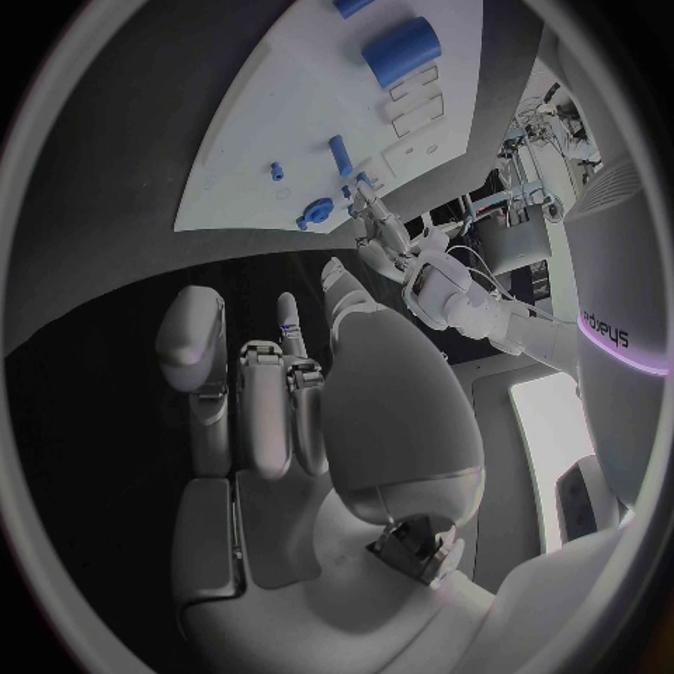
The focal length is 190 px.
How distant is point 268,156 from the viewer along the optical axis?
0.510 feet

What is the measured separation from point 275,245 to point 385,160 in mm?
295

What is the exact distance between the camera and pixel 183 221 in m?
0.183

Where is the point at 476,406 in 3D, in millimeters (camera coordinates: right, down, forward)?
(1910, 756, 2011)

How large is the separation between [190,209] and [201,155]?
0.079 metres

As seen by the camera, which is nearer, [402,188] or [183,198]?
[183,198]

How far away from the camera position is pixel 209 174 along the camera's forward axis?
5.79 inches

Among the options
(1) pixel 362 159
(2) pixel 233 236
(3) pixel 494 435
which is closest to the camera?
(1) pixel 362 159

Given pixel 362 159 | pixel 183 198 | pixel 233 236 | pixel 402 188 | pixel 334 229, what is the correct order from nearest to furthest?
pixel 183 198 < pixel 362 159 < pixel 233 236 < pixel 402 188 < pixel 334 229

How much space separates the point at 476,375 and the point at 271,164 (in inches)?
130.79

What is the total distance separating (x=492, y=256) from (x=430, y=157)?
1478mm

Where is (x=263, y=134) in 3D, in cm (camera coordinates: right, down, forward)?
(-6.3, -14.6, 12.6)

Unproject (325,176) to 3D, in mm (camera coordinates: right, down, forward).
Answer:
(-12, -193, 246)

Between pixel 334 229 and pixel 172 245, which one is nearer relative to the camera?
pixel 172 245

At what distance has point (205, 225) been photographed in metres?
0.219

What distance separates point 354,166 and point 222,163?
198 mm

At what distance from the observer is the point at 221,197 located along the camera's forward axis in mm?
188

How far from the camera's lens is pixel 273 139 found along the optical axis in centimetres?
13.7

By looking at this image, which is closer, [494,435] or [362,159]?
[362,159]

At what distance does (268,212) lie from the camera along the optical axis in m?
0.280

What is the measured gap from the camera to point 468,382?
2.420 metres

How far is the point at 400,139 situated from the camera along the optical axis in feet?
0.686

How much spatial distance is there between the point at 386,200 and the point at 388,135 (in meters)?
0.257
